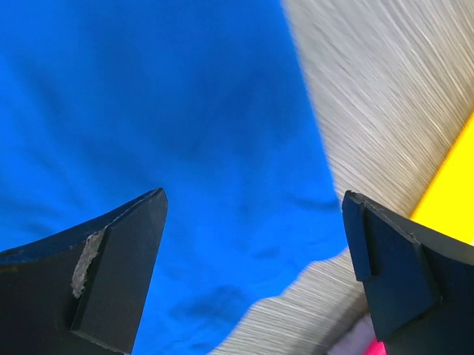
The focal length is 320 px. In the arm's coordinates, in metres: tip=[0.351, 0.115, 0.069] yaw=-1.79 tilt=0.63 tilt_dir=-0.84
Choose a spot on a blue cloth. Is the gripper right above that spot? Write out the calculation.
Blue cloth: at (150, 77)
Going straight down, the gripper lands at: (224, 162)
Error right in the picture: about -0.037 m
Error up in the picture: about 0.051 m
Picture right, in the arm's axes = (cos(yaw), sin(yaw)) = (cos(-1.79), sin(-1.79)) = (-0.217, -0.976)
Picture up, in the arm's axes = (-sin(yaw), cos(yaw)) = (0.976, -0.217)
Move = error right * picture right + error up * picture up = -0.037 * (-0.217, -0.976) + 0.051 * (0.976, -0.217) = (0.058, 0.025) m
Goal = tip + move = (0.351, 0.115) + (0.058, 0.025) = (0.409, 0.140) m
Length of the move = sqrt(0.058^2 + 0.025^2) = 0.063 m
Lined up (within 0.02 m)? 0.063 >= 0.02, so no
